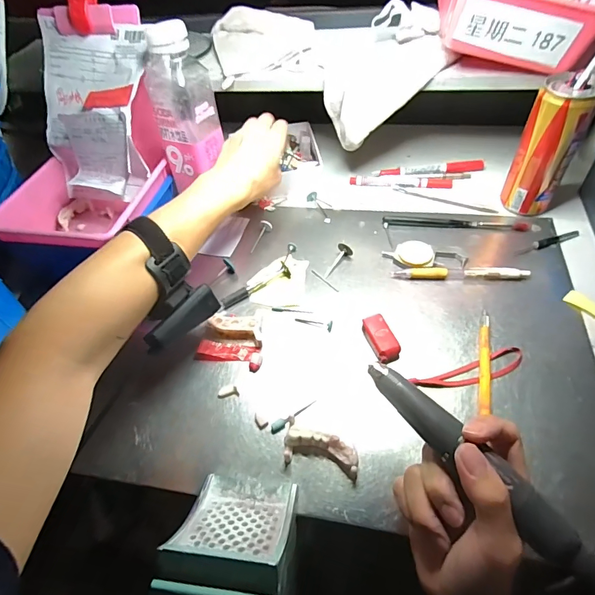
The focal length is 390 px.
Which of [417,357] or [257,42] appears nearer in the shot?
[417,357]

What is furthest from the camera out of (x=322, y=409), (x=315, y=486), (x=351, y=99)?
(x=351, y=99)

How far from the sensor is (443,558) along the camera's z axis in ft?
0.818

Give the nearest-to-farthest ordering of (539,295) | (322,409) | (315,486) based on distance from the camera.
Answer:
(315,486) < (322,409) < (539,295)

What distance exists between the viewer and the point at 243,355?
38.4 centimetres

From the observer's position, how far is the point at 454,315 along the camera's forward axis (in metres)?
0.400

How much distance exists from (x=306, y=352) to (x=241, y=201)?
0.163 metres

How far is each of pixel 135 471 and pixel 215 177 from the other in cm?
27.6

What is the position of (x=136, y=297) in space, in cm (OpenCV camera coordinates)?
(-12.2, 0.0, 29.9)

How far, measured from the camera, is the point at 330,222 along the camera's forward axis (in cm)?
50.5

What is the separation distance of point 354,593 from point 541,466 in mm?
203

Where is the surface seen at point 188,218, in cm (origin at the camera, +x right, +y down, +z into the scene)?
(-9.7, -7.0, 34.8)

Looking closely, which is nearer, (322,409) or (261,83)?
(322,409)

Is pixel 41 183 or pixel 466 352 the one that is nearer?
pixel 466 352

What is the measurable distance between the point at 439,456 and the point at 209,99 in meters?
0.407

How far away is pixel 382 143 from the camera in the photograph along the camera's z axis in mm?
607

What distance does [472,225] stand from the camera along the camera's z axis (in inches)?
18.70

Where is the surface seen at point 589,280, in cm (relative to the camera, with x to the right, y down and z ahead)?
(30.9, -1.8, 41.7)

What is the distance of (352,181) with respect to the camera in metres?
0.547

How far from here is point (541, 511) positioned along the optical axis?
0.219m

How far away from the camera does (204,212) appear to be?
0.358m

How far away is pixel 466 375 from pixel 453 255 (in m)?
0.151

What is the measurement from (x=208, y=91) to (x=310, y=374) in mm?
318
